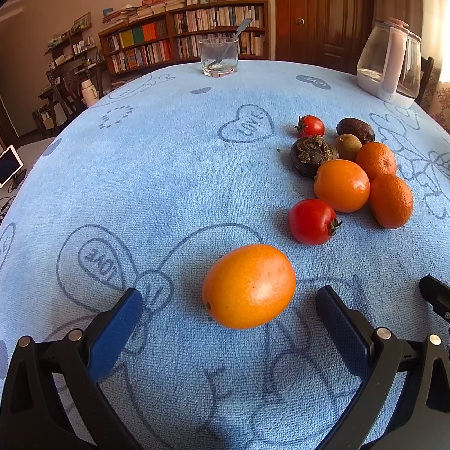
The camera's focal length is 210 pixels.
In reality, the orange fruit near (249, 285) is 4.3cm wide.
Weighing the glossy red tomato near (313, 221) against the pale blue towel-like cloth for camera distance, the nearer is the glossy red tomato.
